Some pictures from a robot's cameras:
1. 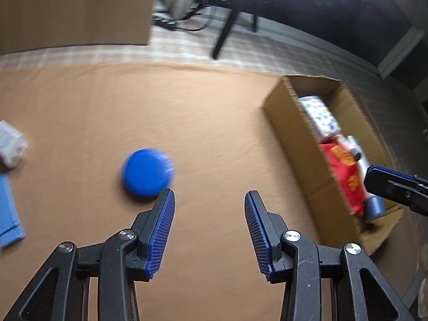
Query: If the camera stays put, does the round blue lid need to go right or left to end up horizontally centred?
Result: right
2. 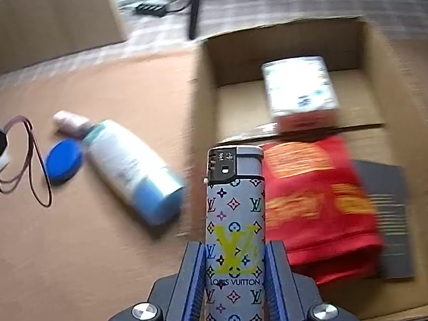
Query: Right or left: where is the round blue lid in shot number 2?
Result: left
